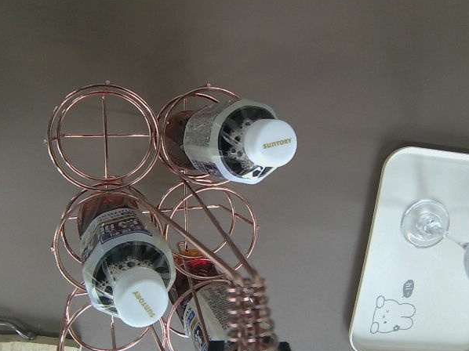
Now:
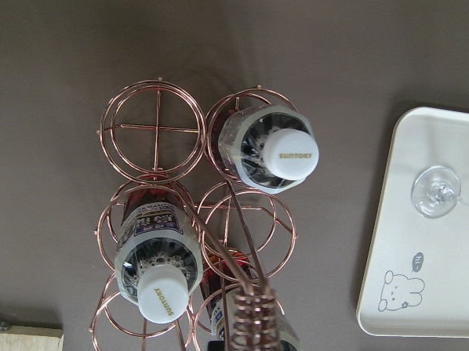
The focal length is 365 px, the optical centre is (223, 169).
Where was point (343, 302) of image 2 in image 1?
[335, 323]
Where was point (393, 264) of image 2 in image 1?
[384, 290]
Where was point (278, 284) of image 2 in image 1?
[275, 305]
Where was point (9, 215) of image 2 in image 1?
[36, 240]
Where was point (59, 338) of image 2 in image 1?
[78, 348]
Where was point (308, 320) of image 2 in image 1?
[303, 340]
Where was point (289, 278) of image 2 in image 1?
[285, 300]
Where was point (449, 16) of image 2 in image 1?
[436, 62]
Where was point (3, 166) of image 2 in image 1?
[32, 198]
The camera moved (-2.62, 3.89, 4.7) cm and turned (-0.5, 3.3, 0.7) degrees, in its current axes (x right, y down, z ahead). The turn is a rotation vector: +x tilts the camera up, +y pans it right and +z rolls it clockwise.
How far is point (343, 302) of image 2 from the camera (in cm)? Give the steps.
Match in image 1: (335, 323)
Lens distortion: small
Without the rotation = (335, 323) rotated by (0.5, -3.3, -0.7) degrees = (314, 316)
Disparity in x = 314 - 343 = -29 px
Pixels from centre = 314 - 223 = 91 px
Depth = (focal length · move right - pixels from centre · move ahead) / disparity = (365 · (-2.62) - 91 · 4.7) / (-29) = (-956.3 - 427.7) / (-29) = -1384 / (-29) = 47.7 cm
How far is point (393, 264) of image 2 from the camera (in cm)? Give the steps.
Match in image 1: (384, 290)
Lens distortion: small
Without the rotation = (384, 290) rotated by (0.5, -3.3, -0.7) degrees = (360, 282)
Disparity in x = 360 - 393 = -33 px
Pixels from centre = 360 - 223 = 137 px
Depth = (focal length · move right - pixels from centre · move ahead) / disparity = (365 · (-2.62) - 137 · 4.7) / (-33) = (-956.3 - 643.9) / (-33) = -1600.2 / (-33) = 48.5 cm
